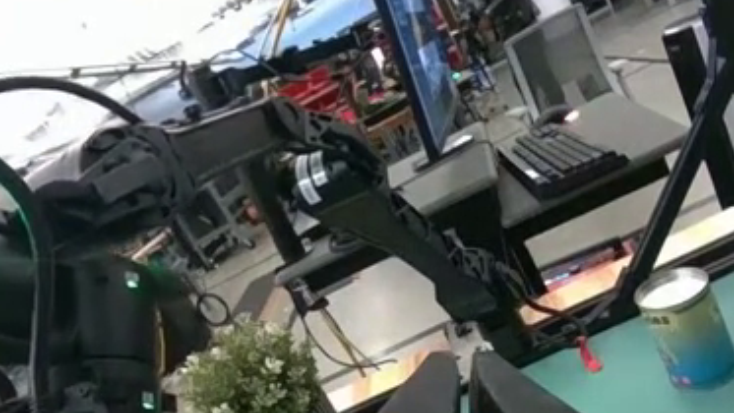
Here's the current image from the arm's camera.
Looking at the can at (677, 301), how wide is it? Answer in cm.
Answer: ~6.1cm
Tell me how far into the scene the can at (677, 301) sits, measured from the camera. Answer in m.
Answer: ~0.577m
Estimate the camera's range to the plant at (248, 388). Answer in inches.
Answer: ~26.0in
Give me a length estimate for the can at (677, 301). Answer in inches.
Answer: ~4.6in
